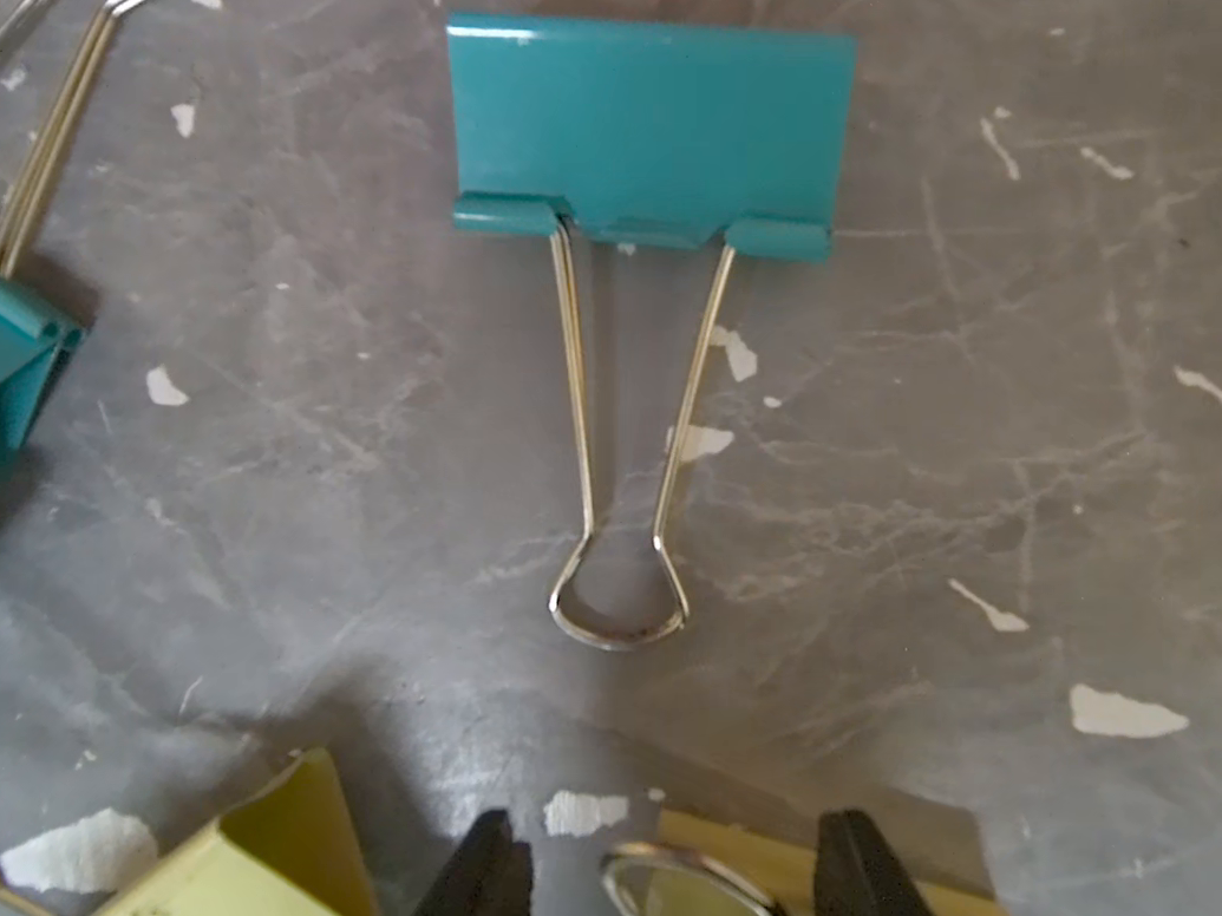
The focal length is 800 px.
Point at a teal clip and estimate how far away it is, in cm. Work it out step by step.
Position in the image: (638, 133)
Opposite edges: (616, 650), (652, 25)
Span in the image = √((652 − 616)² + (650 − 25)²) = 626 px
Actual span ≈ 8.0 cm
Distance = focal length × actual span ÷ span in the image = 800 × 8.0 ÷ 626 = 10.2 cm
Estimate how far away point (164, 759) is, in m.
0.121
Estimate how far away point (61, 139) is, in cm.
11.9
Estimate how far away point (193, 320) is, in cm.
12.1
